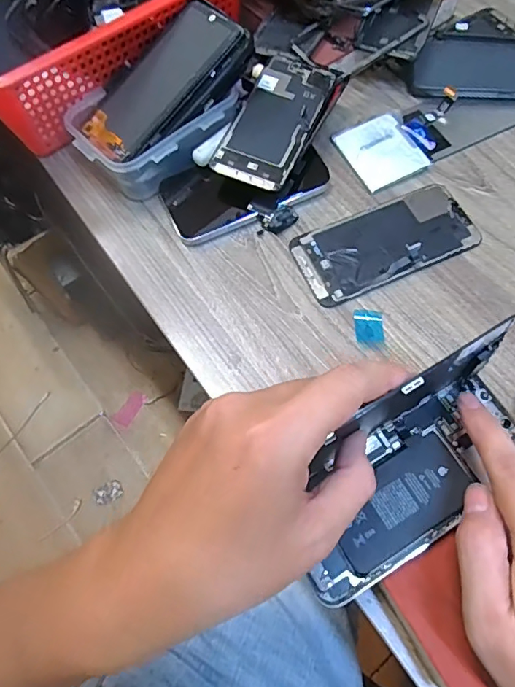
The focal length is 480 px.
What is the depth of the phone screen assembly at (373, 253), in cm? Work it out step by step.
Opposite edges: (303, 278), (464, 210)
Physical size: about 15.0 cm
Size in the image = sqrt((464 - 303)^2 + (278 - 210)^2) = 175 px
Depth = focal length * physical size / size in the image = 480 * 15.0 / 175 = 41.1 cm
